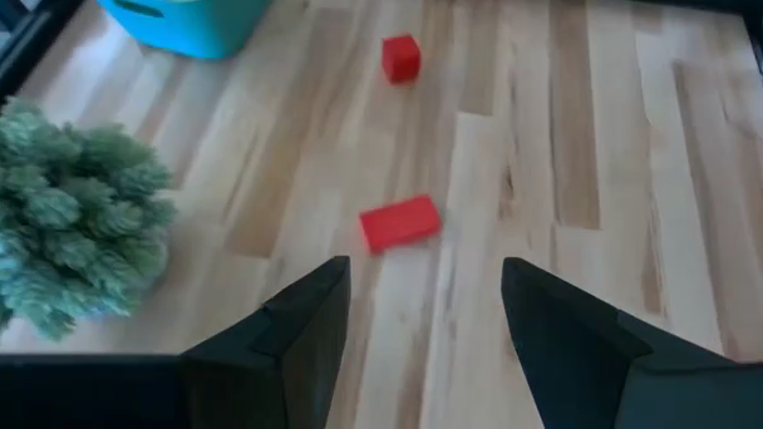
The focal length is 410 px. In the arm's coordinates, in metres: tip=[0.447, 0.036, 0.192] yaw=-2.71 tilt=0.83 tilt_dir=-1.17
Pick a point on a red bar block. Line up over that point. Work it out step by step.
Red bar block: at (407, 221)
Where the gripper would land: (403, 366)
Gap right in the image ≈ 0.003 m
Gap up in the image ≈ 0.107 m
Image right, in the arm's axes = (cos(yaw), sin(yaw)) = (cos(-2.71), sin(-2.71)) = (-0.908, -0.418)
Image up, in the arm's axes = (-sin(yaw), cos(yaw)) = (0.418, -0.908)
Move = gap right × image right + gap up × image up = 0.003 × (-0.908, -0.418) + 0.107 × (0.418, -0.908) = (0.042, -0.098) m
New position = tip + move = (0.447, 0.036) + (0.042, -0.098) = (0.489, -0.062) m
Distance to move = √(0.042² + (-0.098)²) = 0.107 m
Lined up before moving (within 0.02 m)? 0.107 ≥ 0.02, so no
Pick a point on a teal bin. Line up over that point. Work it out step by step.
Teal bin: at (200, 28)
Where the gripper would land: (403, 366)
Gap right in the image ≈ -0.181 m
Gap up in the image ≈ 0.273 m
Image right, in the arm's axes = (cos(yaw), sin(yaw)) = (cos(-2.71), sin(-2.71)) = (-0.908, -0.418)
Image up, in the arm's axes = (-sin(yaw), cos(yaw)) = (0.418, -0.908)
Move = gap right × image right + gap up × image up = -0.181 × (-0.908, -0.418) + 0.273 × (0.418, -0.908) = (0.278, -0.172) m
New position = tip + move = (0.447, 0.036) + (0.278, -0.172) = (0.725, -0.136) m
Distance to move = √(0.278² + (-0.172)²) = 0.327 m
Lined up before moving (within 0.02 m)? 0.327 ≥ 0.02, so no
